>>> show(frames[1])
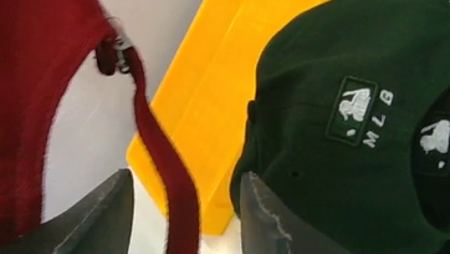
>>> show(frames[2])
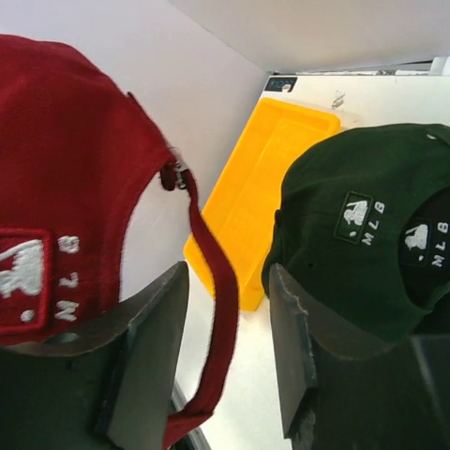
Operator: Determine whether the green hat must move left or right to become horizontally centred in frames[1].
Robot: left
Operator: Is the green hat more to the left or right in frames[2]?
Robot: right
